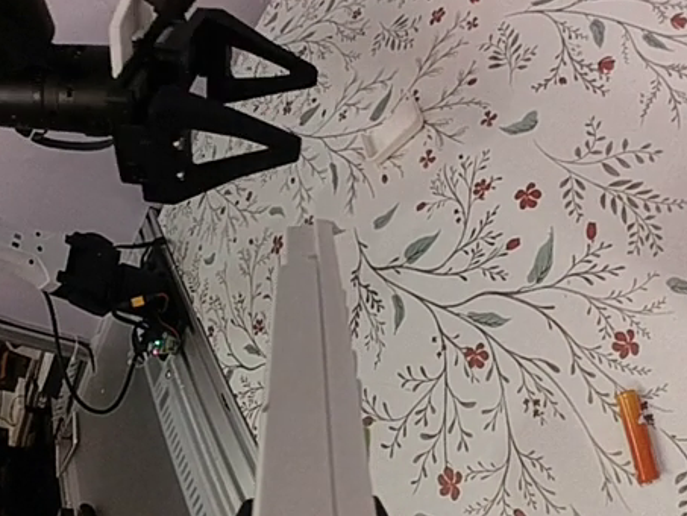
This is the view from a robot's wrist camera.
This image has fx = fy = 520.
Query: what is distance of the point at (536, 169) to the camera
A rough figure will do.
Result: 29 centimeters.
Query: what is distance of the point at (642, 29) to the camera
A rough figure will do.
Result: 25 centimeters.
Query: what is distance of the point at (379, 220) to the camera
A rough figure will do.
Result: 38 centimeters.
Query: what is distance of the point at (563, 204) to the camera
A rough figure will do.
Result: 27 centimeters.
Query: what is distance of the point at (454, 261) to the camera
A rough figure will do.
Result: 32 centimeters.
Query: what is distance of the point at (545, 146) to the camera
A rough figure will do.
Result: 29 centimeters.
